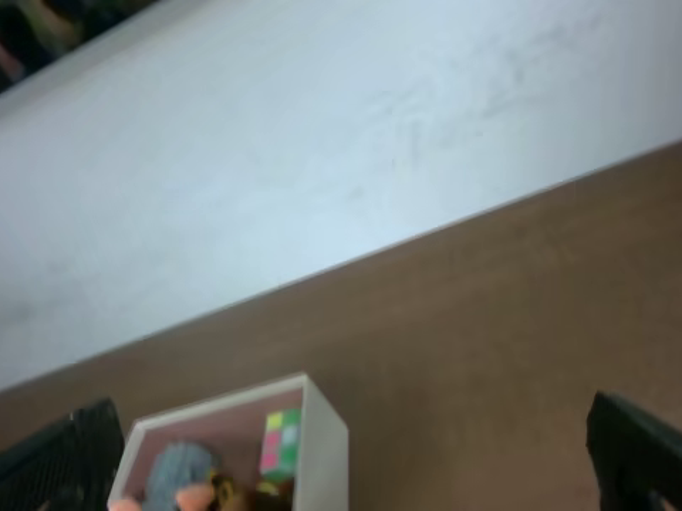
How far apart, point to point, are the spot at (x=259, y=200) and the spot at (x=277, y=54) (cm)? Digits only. 18.8
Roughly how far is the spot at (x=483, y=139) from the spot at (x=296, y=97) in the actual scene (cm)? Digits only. 23.5
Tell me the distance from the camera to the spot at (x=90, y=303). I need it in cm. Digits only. 71.7
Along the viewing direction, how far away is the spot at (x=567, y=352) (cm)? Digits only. 41.6
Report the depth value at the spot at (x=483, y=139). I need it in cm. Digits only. 56.8
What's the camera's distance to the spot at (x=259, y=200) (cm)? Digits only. 61.6
